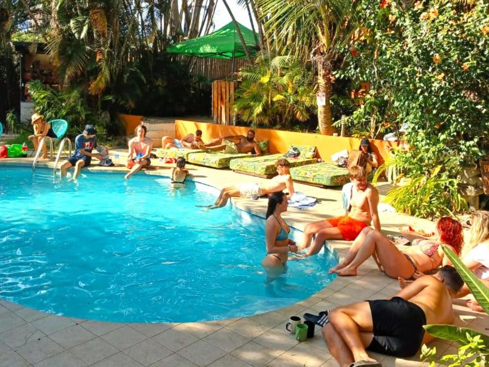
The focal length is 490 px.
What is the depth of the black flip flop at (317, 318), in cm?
444.5
